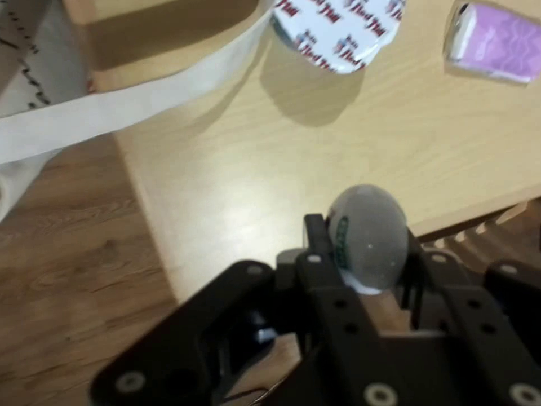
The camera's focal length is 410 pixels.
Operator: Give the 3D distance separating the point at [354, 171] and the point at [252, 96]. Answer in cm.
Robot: 14 centimeters.
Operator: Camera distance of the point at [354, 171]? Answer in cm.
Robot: 44 centimeters.
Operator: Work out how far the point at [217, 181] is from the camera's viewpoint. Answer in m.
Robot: 0.41 meters.
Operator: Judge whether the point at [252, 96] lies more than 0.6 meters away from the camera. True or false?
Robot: False.
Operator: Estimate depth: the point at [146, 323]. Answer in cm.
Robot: 131 centimeters.
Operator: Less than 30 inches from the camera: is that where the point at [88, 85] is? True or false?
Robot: True.
